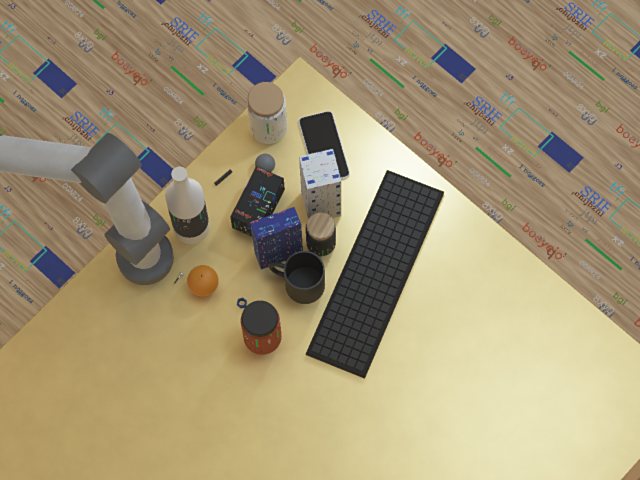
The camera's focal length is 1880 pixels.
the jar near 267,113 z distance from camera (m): 3.81
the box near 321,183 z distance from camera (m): 3.71
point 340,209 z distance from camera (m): 3.86
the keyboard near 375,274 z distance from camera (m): 3.84
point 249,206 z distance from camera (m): 3.84
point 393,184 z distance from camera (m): 3.91
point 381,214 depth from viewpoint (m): 3.88
